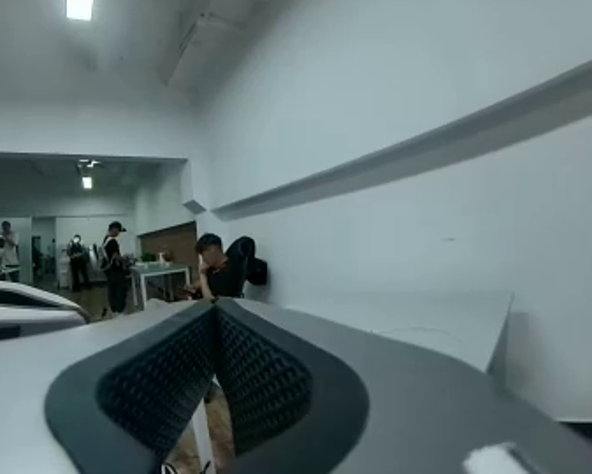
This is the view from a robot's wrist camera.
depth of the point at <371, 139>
136.7 centimetres.
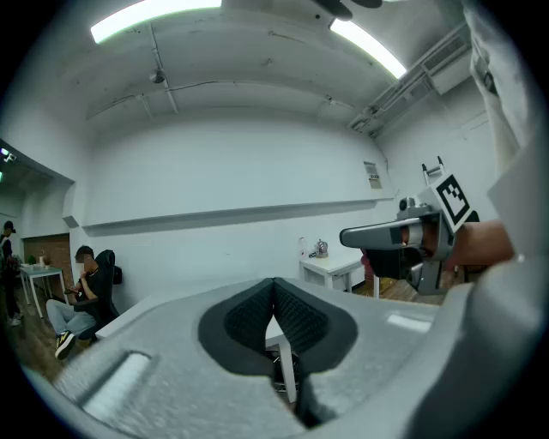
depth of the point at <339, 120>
207.2 centimetres.
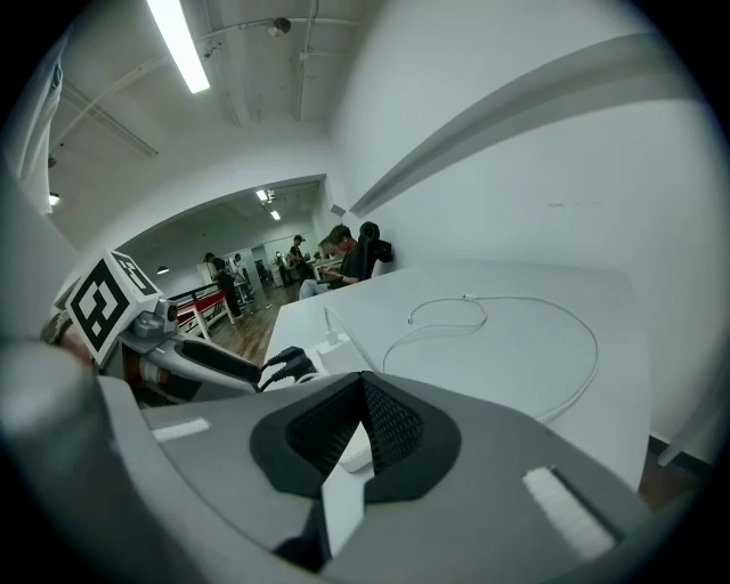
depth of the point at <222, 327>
320.5 centimetres.
